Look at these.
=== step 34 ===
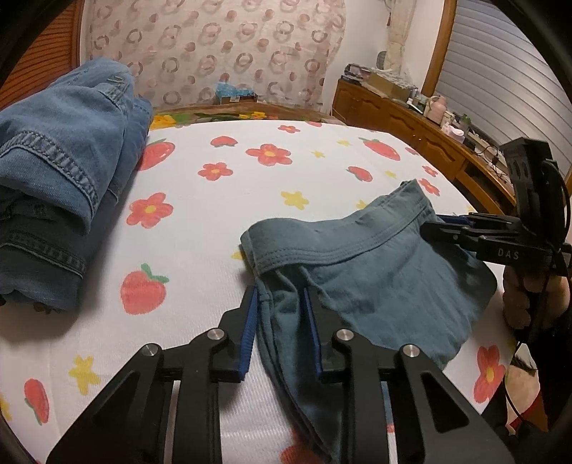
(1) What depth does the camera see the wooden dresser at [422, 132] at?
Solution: 117.3 centimetres
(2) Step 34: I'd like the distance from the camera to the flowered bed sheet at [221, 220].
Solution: 17.4 centimetres
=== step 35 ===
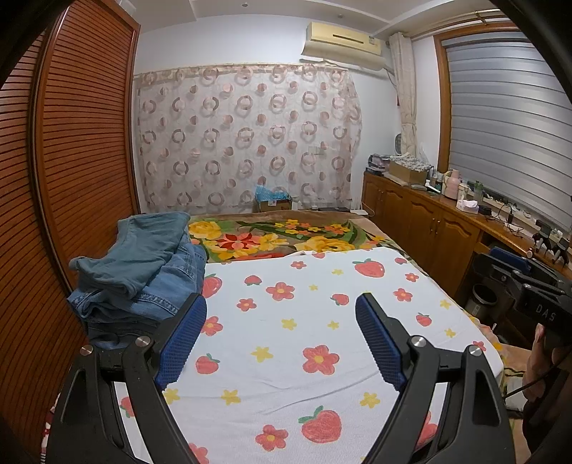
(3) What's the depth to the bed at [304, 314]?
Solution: 35.0 centimetres
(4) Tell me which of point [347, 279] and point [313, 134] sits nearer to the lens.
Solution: point [347, 279]
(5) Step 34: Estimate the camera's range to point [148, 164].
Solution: 21.5 centimetres
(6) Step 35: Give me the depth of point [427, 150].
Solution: 177.2 centimetres
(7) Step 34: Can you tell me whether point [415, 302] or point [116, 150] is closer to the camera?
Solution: point [116, 150]
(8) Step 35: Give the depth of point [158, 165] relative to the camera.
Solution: 192.0 centimetres
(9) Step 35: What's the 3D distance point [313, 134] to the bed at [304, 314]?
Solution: 207.9 centimetres
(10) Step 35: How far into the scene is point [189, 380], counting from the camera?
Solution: 22.7 centimetres
